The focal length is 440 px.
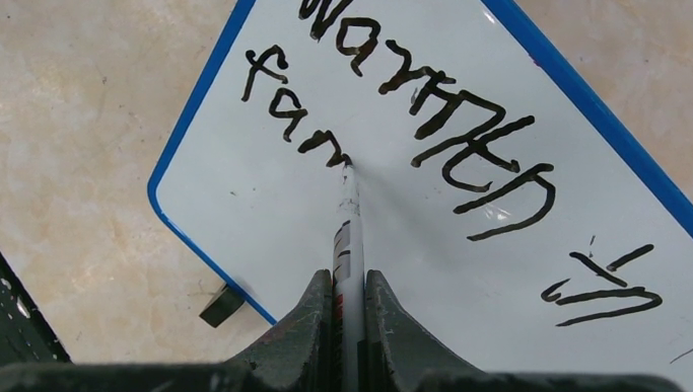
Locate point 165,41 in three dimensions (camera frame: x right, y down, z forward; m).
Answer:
(-0.115, -0.099, 0.289)

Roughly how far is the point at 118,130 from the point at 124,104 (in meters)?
0.017

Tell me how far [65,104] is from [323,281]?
0.247 meters

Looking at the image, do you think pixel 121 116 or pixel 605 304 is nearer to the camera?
pixel 605 304

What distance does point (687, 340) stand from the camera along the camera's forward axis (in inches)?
6.00

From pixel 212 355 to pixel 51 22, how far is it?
0.761ft

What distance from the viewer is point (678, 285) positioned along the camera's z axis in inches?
5.68

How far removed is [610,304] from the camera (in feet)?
0.522

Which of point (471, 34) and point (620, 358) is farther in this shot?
point (620, 358)

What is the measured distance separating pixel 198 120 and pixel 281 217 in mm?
59

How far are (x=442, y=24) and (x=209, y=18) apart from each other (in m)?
0.203

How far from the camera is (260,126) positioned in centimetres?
19.1

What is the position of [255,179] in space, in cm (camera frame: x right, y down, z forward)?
(-4.3, -0.7, 20.9)

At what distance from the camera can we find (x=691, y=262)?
0.139 metres

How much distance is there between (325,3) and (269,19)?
0.024 meters

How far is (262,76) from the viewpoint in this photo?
0.585 feet

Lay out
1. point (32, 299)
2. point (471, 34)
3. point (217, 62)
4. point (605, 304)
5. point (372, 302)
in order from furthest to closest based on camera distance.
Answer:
point (32, 299) → point (217, 62) → point (605, 304) → point (471, 34) → point (372, 302)

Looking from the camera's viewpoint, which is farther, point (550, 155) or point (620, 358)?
point (620, 358)

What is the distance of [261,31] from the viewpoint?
6.63 inches

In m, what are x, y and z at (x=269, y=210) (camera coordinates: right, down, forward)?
(-0.037, 0.007, 0.214)

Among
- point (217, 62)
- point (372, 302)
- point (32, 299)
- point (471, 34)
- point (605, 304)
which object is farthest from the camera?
point (32, 299)

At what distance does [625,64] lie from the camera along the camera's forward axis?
32.7cm

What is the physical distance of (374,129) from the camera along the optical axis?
168 mm
